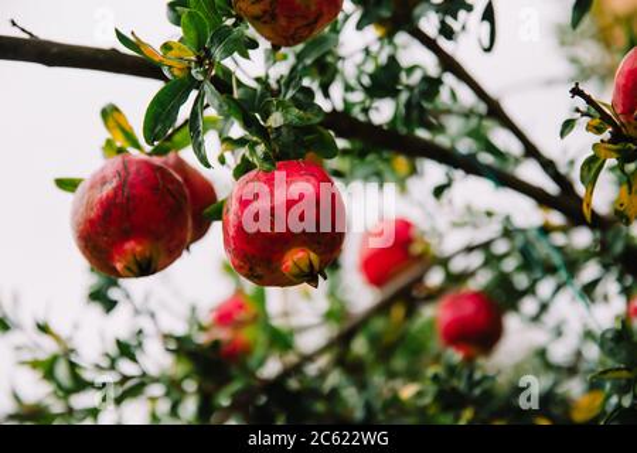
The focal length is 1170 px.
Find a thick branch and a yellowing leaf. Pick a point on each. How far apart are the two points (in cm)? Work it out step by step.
Thick branch: at (494, 109), depth ≈ 107.0 cm
Yellowing leaf: at (157, 55), depth ≈ 80.4 cm
Offset across the image ≈ 27.1 cm
Depth offset = 107.0 - 80.4 = 26.6 cm
Total distance = sqrt(offset across the image^2 + depth offset^2) = sqrt(27.1^2 + 26.6^2) = 38.0 cm
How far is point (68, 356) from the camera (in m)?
1.181
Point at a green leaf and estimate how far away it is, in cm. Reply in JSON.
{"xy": [198, 129], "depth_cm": 79.3}
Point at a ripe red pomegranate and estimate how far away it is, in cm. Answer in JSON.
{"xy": [283, 224], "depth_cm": 78.3}
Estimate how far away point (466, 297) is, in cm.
143.5
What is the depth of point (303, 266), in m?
0.774
